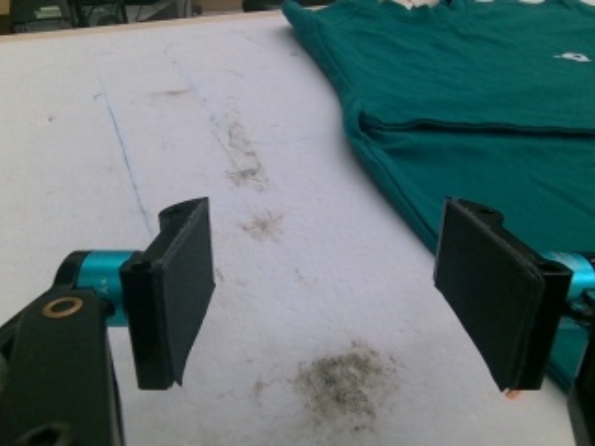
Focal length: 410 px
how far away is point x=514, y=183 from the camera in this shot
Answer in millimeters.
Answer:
204 mm
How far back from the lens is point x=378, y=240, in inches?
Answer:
6.8 in
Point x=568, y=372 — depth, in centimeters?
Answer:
12.8 cm
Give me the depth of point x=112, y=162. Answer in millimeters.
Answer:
201 mm
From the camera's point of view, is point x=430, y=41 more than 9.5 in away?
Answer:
yes
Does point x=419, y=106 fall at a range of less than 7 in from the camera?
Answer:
no
